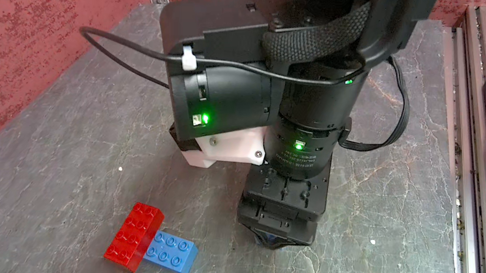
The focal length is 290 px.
Q1. So how far away from us is the studs-up blue brick at (172, 252) in this picture, in cm?
A1. About 31.5 cm.

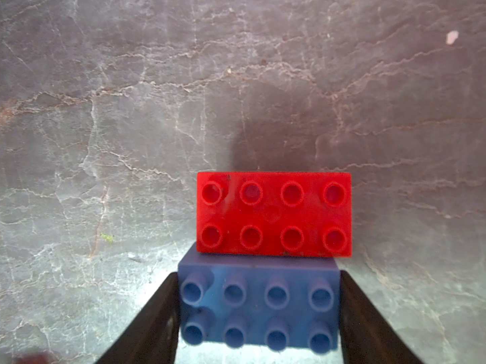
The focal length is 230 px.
Q2. So how far away from us is the red studded plastic brick at (262, 214) in this picture, in cm?
A2. About 9.1 cm.

